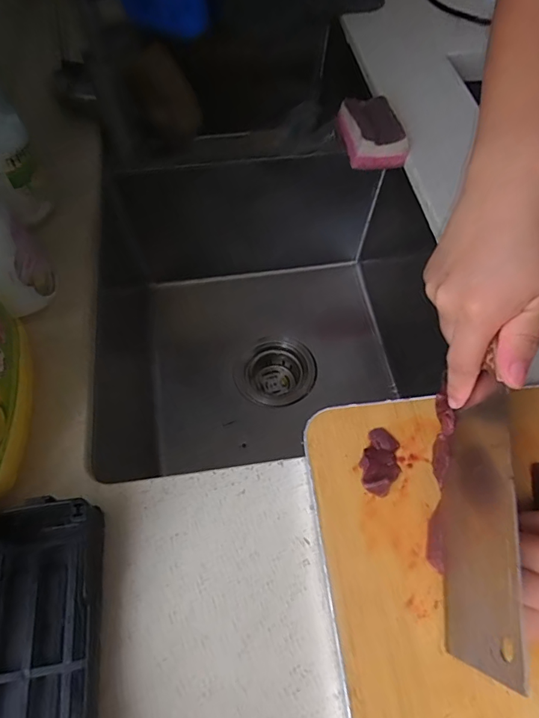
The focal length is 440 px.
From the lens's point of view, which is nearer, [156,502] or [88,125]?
[156,502]

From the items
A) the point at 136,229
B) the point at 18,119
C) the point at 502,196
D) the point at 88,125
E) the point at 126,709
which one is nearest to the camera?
the point at 502,196

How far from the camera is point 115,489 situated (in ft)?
1.086

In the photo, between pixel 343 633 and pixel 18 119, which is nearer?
pixel 343 633

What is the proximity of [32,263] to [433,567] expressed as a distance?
0.386 meters

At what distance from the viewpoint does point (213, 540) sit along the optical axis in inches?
12.38

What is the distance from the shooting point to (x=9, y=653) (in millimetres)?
280

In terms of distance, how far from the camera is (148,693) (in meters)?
0.271

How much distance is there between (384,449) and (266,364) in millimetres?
362

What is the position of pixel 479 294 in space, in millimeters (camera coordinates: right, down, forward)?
(114, -35, 241)

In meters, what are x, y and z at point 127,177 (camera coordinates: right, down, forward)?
(-0.168, -0.214, 0.525)

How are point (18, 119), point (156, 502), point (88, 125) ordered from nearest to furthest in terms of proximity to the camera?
1. point (156, 502)
2. point (18, 119)
3. point (88, 125)

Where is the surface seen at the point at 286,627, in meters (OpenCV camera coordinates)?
(0.011, 0.175, 0.290)

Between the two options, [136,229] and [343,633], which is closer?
[343,633]

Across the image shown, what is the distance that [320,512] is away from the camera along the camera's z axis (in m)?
0.312

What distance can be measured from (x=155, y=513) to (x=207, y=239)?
0.421 metres

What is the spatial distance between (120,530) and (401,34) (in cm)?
75.5

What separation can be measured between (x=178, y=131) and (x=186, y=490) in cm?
52.5

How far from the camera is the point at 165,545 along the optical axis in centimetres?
31.2

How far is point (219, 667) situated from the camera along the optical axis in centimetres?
27.8

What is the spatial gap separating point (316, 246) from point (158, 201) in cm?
24.5

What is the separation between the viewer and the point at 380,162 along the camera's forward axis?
0.524m

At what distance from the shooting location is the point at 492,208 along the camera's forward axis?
245 mm
